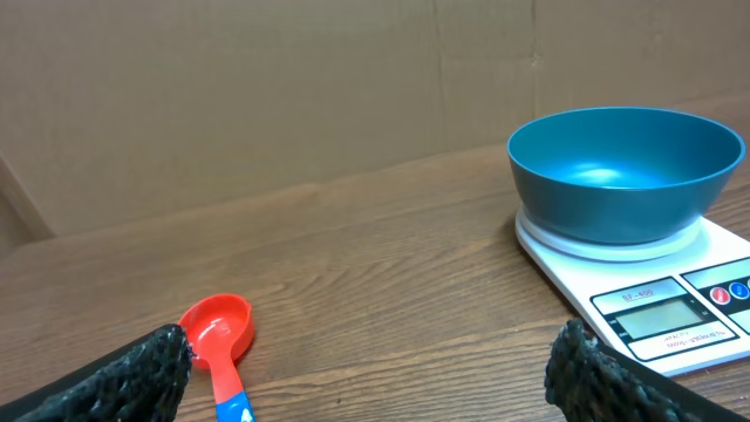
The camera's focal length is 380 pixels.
Prompt: Should you shift left or right to be lined up with the empty blue bowl @ (624, 174)?
Response: Right.

Prompt: How much farther forward along the approach axis is the empty blue bowl @ (624, 174) than the fingertips?
Response: 11.1 inches.

Prompt: what sideways move puts the gripper in line with the white scale @ (668, 311)?
Response: Right 8.0 inches.

Prompt: How far forward must the end effector still travel before its fingertips draw even with the white scale @ (668, 311)?
Response: 5.3 inches.

